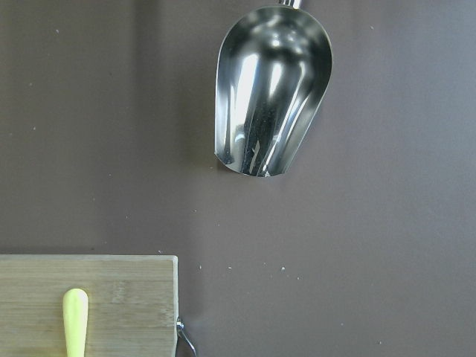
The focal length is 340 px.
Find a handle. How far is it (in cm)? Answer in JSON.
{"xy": [75, 299], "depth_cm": 31.5}
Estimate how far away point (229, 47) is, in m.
0.298
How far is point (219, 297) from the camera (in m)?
0.337
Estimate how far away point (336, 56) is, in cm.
32.8
